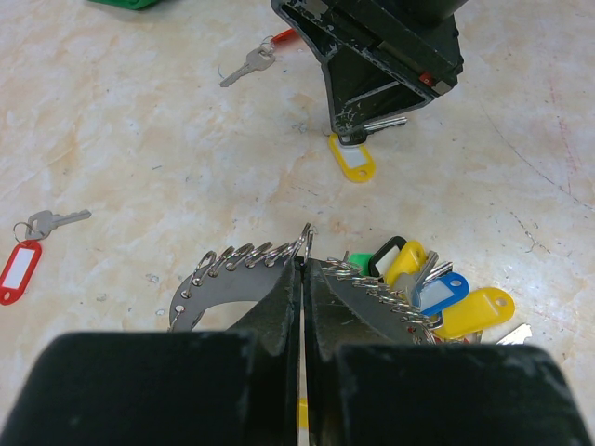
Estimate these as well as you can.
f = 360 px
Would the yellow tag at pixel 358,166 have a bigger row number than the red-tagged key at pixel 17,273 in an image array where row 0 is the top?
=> no
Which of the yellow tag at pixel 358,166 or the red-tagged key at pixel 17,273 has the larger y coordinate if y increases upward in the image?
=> the yellow tag
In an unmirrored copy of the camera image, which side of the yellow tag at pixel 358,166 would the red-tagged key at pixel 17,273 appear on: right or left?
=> left
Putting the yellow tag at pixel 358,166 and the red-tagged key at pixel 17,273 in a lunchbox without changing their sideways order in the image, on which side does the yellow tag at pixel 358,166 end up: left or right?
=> right
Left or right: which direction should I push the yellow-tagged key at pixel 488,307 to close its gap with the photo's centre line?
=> left
